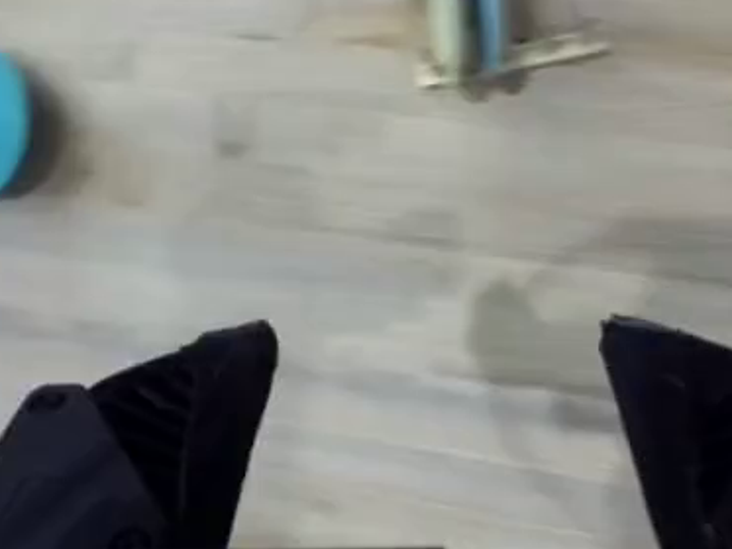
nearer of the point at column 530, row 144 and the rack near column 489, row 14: The rack near column 489, row 14.
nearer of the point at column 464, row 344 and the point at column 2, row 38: The point at column 464, row 344.
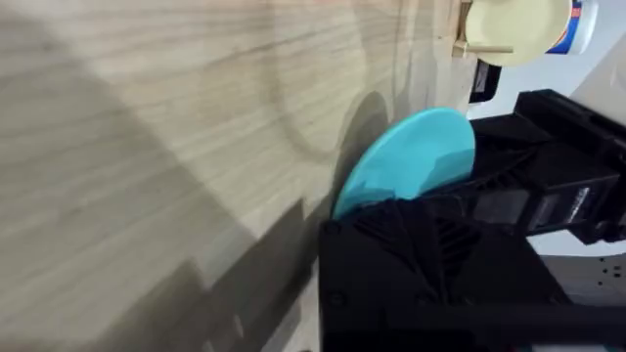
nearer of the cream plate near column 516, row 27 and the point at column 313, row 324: The point at column 313, row 324.
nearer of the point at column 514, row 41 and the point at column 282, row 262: The point at column 282, row 262.
